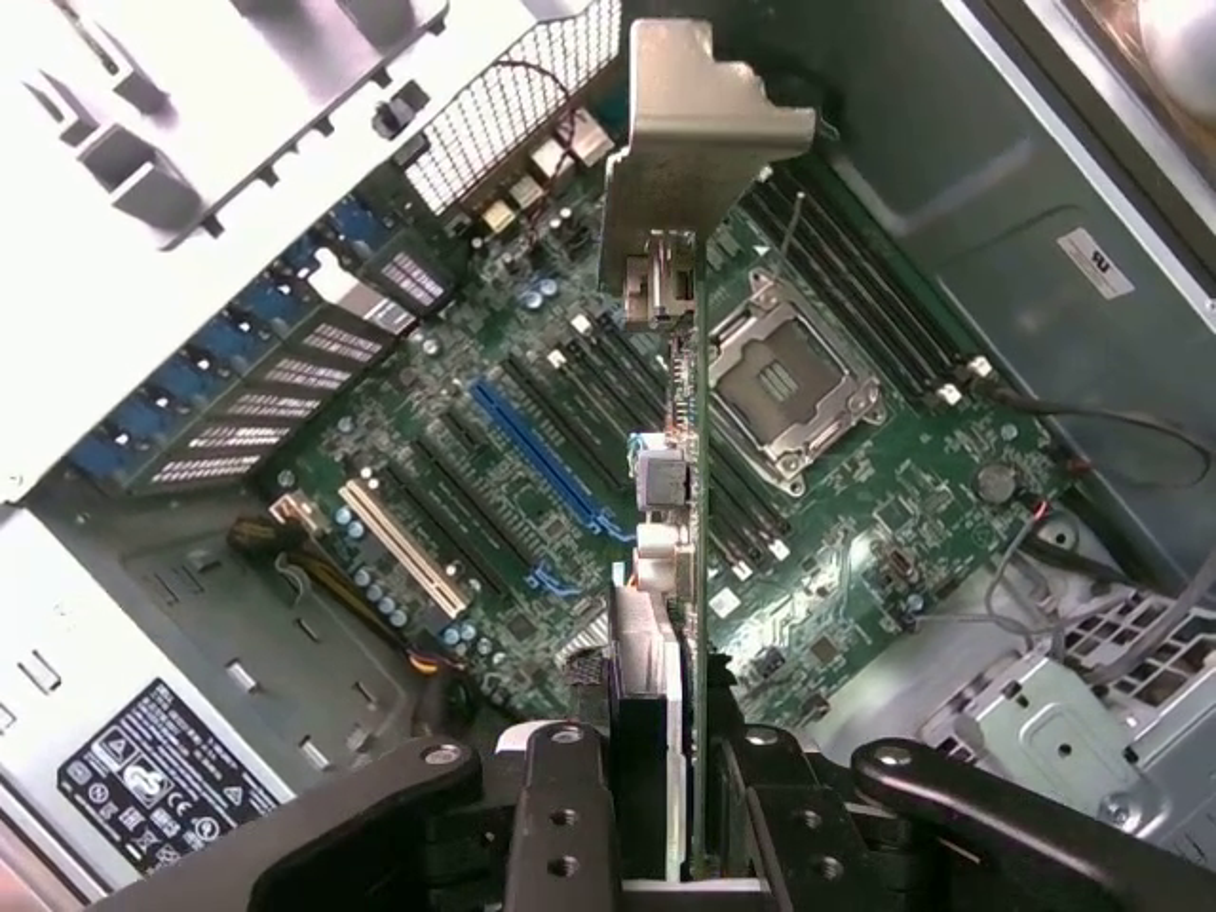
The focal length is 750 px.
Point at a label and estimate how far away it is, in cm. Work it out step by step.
Location: (154, 779)
Opposite edges: (110, 842), (217, 739)
Size in pixels = √((217 − 110)² + (842 − 739)²) = 149 px
Actual size ≈ 4.9 cm
Depth = focal length × actual size / size in pixels = 750 × 4.9 / 149 = 24.7 cm
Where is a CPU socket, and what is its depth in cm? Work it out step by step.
Location: (791, 390)
Opposite edges: (724, 322), (835, 442)
Size in pixels = √((835 − 724)² + (442 − 322)²) = 163 px
Actual size ≈ 8.3 cm
Depth = focal length × actual size / size in pixels = 750 × 8.3 / 163 = 38.2 cm
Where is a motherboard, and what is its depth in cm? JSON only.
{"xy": [462, 479], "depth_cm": 37.8}
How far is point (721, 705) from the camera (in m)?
0.126
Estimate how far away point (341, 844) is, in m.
0.085
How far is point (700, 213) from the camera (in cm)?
12.2
